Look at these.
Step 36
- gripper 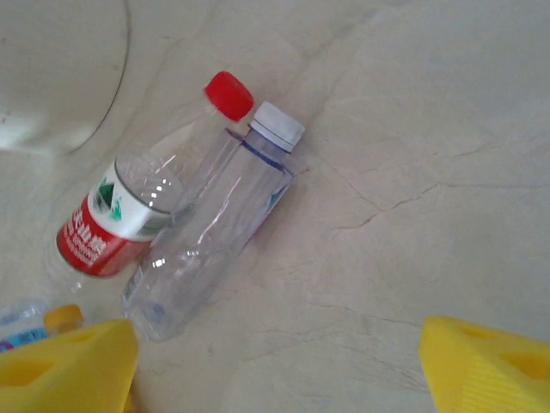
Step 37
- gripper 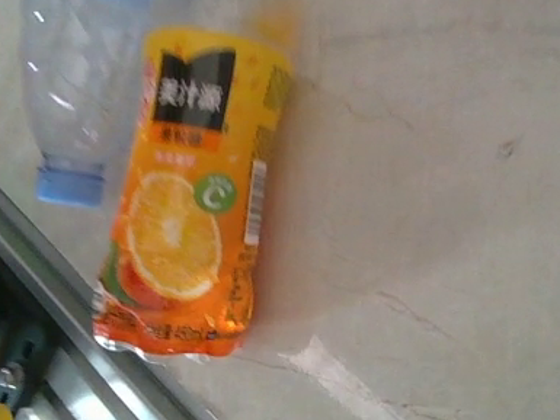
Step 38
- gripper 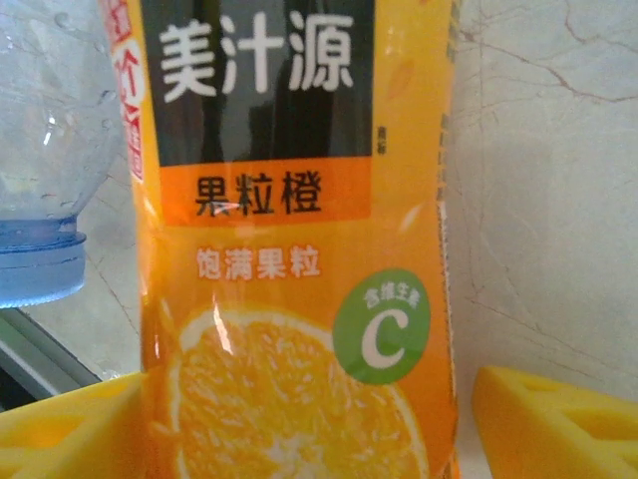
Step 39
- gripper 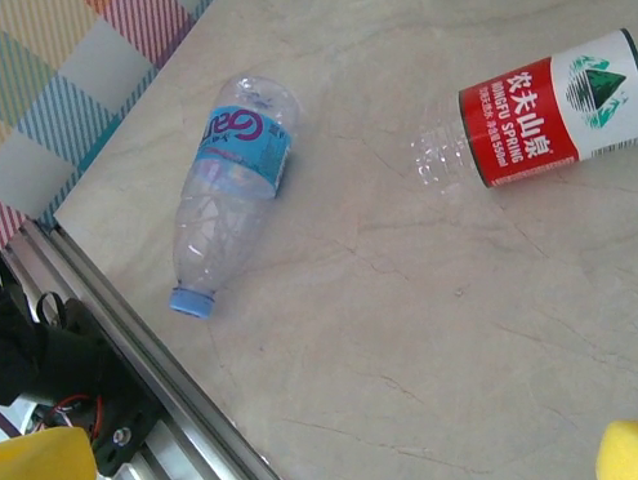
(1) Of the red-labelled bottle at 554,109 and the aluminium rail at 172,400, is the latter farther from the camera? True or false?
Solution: True.
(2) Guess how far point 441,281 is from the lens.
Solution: 32.1 cm.
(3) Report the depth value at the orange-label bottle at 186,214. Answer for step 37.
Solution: 21.1 cm.
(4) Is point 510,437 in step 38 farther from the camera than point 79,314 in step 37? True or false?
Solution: False.
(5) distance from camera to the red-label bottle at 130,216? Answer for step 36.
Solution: 24.2 cm.
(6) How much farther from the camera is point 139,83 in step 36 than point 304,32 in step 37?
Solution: 7.1 cm.
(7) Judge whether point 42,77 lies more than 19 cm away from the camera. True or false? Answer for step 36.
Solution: True.
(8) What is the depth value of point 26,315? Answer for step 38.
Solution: 16.0 cm.
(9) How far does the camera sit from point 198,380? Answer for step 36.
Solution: 26.9 cm.
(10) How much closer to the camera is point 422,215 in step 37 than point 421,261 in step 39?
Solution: 11.7 cm.
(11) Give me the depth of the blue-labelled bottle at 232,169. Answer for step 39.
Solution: 38.8 cm.
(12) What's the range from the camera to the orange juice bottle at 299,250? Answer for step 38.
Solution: 5.3 cm.
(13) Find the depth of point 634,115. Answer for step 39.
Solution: 25.6 cm.
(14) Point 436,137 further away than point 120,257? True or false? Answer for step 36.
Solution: False.
